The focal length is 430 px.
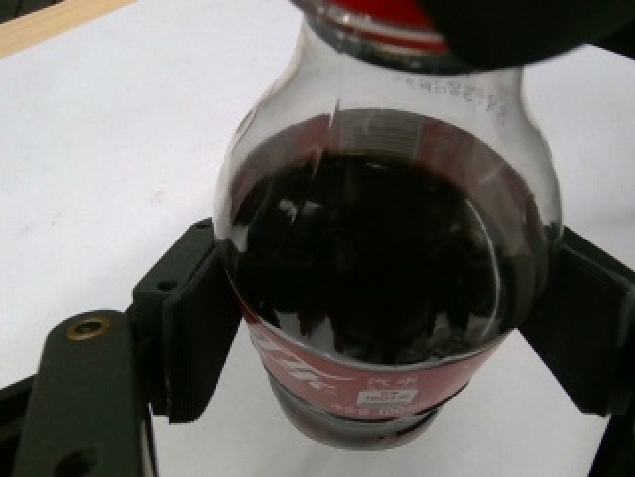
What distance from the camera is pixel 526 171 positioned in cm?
6.9

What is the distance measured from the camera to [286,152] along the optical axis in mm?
70

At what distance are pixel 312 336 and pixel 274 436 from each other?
0.480 ft

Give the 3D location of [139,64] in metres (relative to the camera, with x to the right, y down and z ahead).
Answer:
(-0.146, -0.143, 0.363)

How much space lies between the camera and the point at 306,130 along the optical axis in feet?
0.222

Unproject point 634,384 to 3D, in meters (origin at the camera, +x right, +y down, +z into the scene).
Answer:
(0.056, 0.026, 0.072)

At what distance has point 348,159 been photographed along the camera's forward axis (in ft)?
0.213

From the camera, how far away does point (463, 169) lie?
6.4 cm

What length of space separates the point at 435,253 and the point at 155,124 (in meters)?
0.300

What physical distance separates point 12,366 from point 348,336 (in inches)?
8.50

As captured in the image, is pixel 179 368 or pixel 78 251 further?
pixel 78 251

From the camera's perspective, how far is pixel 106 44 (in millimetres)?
379

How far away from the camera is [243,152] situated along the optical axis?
0.256 ft

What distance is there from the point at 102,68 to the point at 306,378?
36.5 centimetres

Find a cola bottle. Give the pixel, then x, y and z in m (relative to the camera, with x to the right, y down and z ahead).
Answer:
(383, 289), at (0.010, 0.008, 0.067)

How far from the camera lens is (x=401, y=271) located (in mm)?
66

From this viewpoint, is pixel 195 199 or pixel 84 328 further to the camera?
pixel 195 199

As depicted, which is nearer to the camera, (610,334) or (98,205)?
(610,334)
